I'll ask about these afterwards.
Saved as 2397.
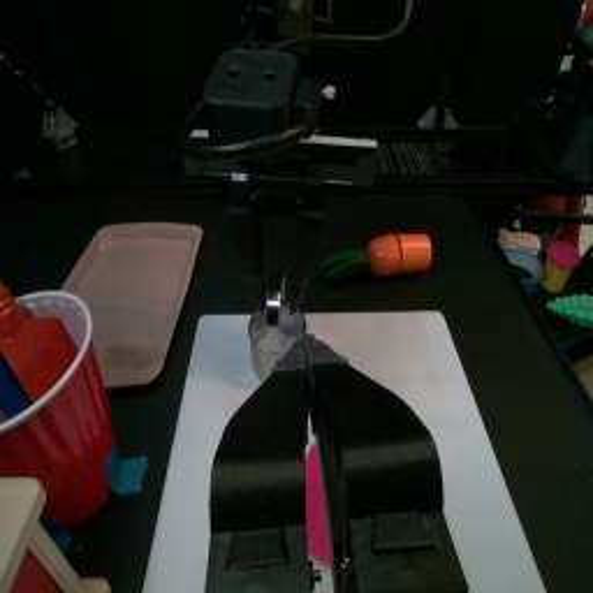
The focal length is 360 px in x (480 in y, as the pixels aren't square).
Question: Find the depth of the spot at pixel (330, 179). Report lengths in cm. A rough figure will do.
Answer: About 25cm

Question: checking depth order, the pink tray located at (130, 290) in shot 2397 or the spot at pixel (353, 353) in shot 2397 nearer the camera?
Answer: The spot at pixel (353, 353) in shot 2397

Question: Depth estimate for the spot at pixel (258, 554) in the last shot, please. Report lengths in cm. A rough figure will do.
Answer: About 7cm

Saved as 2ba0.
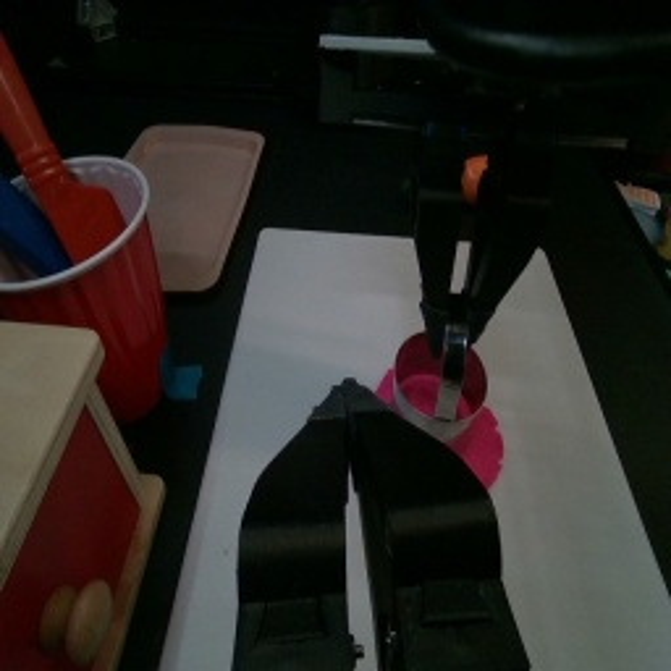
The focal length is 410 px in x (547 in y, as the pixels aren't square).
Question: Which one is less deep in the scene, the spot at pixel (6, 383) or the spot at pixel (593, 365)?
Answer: The spot at pixel (6, 383)

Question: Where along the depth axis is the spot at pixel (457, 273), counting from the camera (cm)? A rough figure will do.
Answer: About 36cm

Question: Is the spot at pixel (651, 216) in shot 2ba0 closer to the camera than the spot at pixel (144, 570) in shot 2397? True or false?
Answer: False

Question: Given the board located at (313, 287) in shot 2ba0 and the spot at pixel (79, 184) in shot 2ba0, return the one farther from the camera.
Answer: The board located at (313, 287) in shot 2ba0

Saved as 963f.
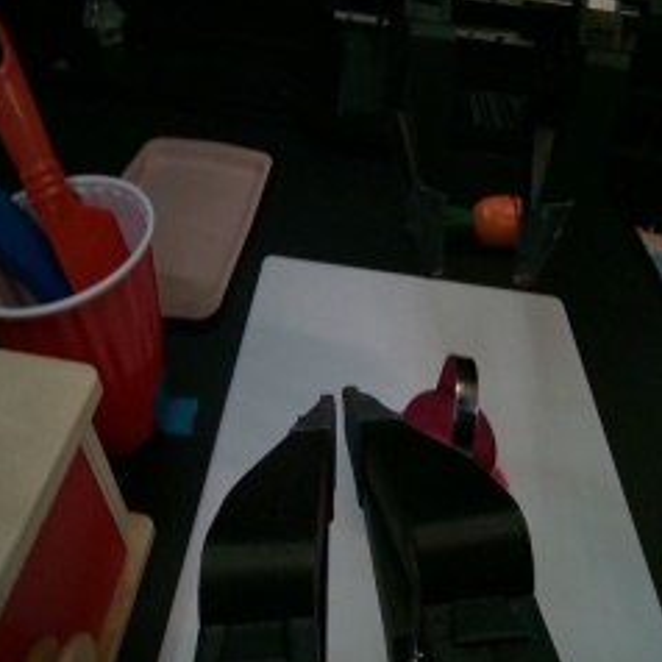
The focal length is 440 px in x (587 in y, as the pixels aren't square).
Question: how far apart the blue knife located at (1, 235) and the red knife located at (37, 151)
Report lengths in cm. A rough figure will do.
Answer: About 4cm

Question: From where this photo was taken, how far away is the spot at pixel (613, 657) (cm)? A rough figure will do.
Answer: About 22cm

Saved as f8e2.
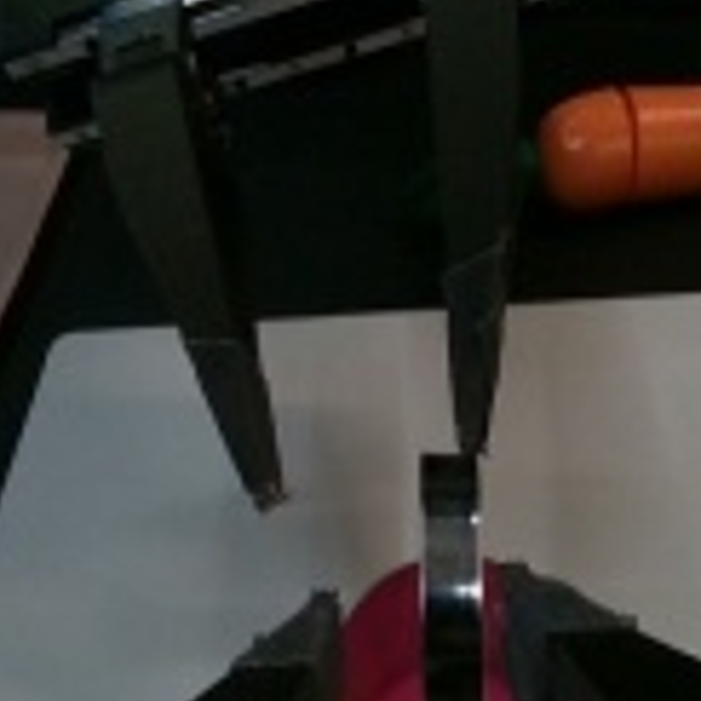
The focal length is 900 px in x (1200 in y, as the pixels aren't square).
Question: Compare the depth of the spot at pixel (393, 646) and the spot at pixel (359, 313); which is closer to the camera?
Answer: The spot at pixel (393, 646)

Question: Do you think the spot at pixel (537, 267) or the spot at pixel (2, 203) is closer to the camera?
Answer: The spot at pixel (537, 267)

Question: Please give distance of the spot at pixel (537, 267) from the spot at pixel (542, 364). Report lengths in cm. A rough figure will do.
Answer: About 5cm

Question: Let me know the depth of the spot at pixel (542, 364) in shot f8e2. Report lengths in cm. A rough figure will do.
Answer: About 32cm

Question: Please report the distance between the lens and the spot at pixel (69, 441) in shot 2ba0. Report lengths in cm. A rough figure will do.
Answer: About 17cm

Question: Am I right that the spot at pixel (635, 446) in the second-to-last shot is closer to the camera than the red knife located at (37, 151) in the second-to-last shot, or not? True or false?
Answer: False

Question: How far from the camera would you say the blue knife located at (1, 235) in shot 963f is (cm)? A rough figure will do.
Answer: About 22cm

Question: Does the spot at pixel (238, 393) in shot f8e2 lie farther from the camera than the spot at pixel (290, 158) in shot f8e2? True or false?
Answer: False

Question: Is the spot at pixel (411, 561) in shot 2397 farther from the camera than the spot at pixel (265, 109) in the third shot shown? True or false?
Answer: False

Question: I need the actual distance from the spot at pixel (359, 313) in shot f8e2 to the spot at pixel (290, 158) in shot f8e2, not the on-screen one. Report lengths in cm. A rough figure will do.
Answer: About 10cm

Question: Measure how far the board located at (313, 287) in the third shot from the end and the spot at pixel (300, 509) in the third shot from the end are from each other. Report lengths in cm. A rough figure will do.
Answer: About 28cm

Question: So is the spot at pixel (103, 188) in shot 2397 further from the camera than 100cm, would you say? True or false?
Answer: False

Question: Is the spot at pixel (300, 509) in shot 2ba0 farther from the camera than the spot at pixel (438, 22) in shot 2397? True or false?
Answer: False

